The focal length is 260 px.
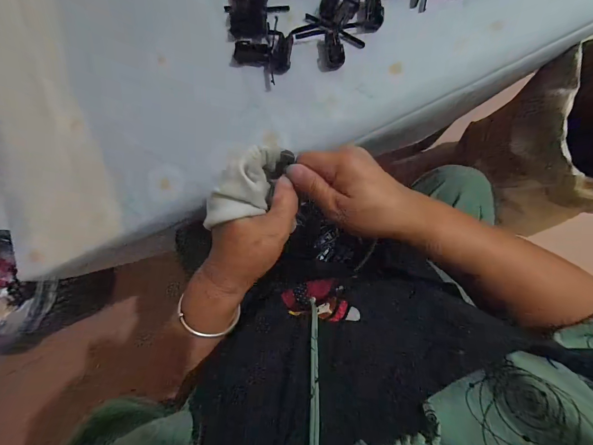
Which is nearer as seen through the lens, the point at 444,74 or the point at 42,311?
the point at 444,74

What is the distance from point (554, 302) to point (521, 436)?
0.12 metres

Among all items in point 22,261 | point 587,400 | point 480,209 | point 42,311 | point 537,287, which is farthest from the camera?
point 42,311

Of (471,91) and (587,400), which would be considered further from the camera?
(471,91)

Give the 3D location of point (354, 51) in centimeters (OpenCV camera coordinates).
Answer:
(7.1, -20.7, 32.0)

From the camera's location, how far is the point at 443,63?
321 mm

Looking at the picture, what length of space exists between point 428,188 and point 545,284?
0.26 metres

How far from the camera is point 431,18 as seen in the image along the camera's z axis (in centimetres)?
32.5

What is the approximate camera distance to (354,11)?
0.33m

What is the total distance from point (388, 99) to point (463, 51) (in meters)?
0.12

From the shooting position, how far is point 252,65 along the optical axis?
0.33 metres

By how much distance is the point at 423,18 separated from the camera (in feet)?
1.07

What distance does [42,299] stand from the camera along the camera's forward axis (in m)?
0.61

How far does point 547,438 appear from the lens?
132 mm

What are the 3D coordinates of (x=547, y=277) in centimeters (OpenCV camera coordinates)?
(20.0, 4.4, 21.1)

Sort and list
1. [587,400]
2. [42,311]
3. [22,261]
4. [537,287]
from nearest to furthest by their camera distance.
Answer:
[587,400], [537,287], [22,261], [42,311]

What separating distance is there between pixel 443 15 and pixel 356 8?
107mm

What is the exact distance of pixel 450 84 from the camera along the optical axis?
31.9 cm

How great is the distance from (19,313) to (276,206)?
0.84m

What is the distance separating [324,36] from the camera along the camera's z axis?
1.060 ft

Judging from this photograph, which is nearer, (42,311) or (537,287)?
(537,287)

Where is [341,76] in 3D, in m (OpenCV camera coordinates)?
(0.054, -0.175, 0.317)

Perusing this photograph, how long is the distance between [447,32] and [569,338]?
34.4 centimetres
